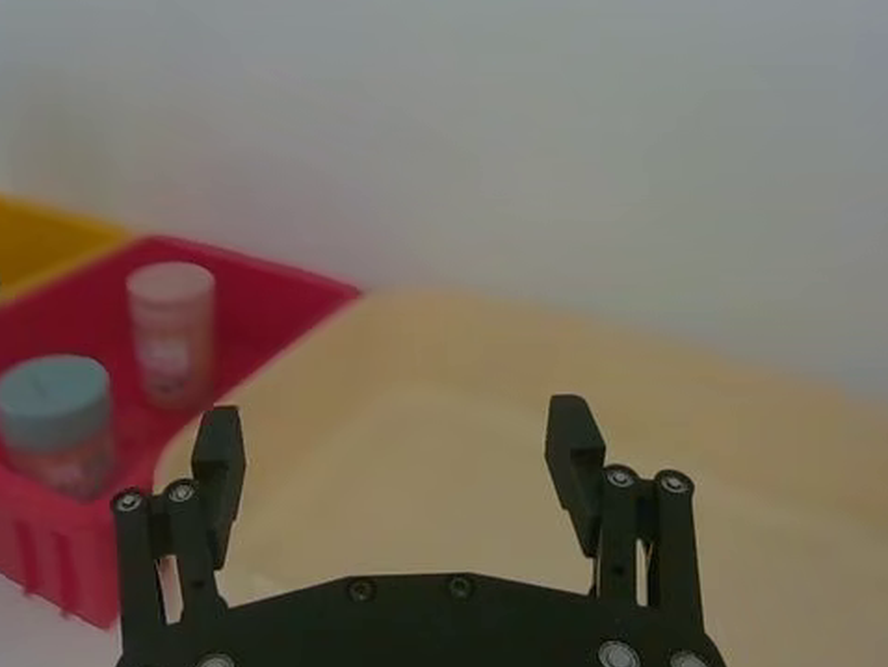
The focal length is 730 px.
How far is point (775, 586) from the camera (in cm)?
35.1
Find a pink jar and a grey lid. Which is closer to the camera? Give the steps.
Pink jar: at (169, 294), depth ≈ 42.1 cm
Grey lid: at (51, 400), depth ≈ 32.0 cm
Depths: 32.0 < 42.1
Closer: grey lid
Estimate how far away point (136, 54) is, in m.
0.502
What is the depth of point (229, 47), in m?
0.473
